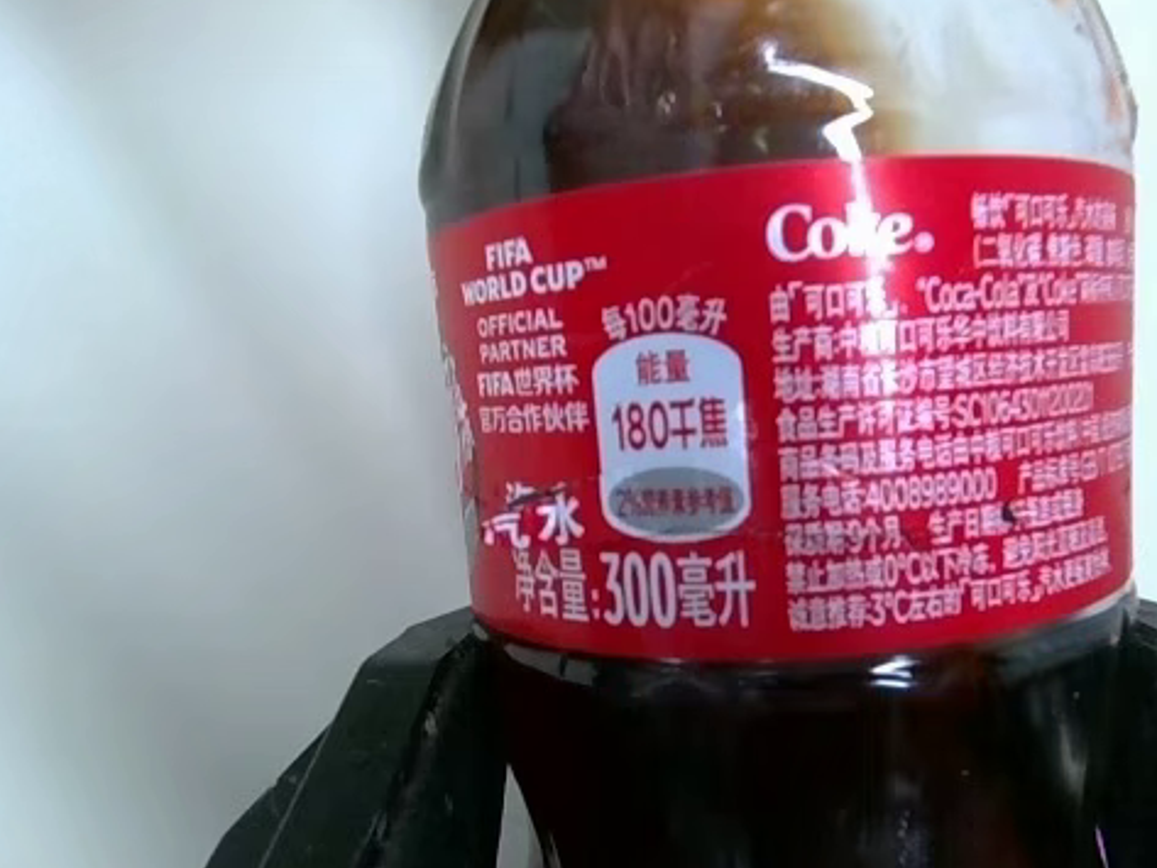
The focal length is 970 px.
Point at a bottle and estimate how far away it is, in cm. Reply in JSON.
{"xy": [783, 211], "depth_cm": 6.0}
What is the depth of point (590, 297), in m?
0.064
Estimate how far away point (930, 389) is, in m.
0.064
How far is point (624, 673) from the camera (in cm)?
6.6
